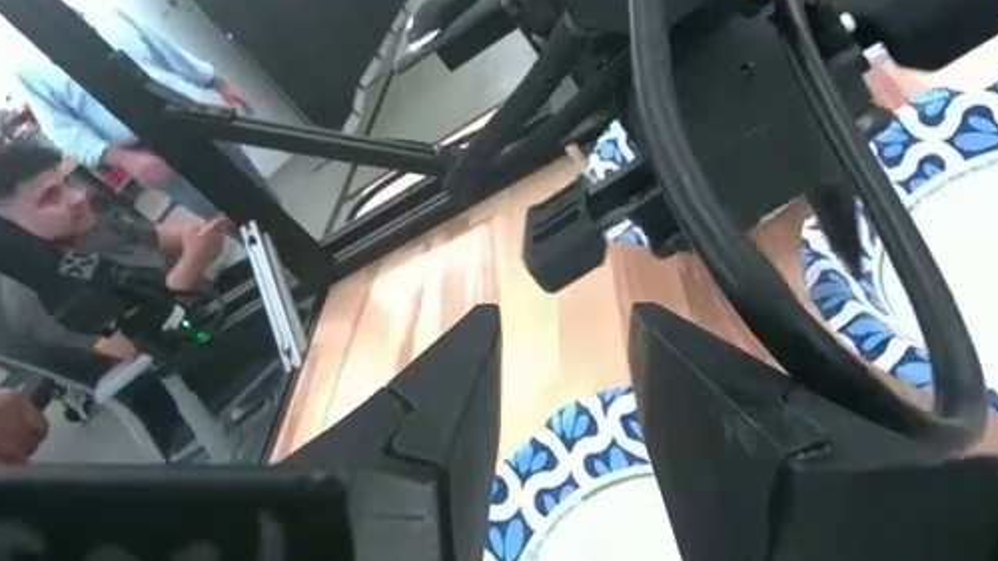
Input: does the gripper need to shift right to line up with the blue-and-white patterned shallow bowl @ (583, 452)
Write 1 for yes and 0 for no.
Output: 1
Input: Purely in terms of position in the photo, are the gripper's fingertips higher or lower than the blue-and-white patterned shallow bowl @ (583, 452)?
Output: The gripper's fingertips are higher in the photo.
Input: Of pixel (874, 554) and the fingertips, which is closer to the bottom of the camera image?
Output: Pixel (874, 554) is nearer the bottom of the camera image than the fingertips.
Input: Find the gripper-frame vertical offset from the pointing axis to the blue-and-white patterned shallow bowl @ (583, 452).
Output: Shift 15.5cm down.
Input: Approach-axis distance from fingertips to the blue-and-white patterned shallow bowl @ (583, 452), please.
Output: Something like 14.9cm.
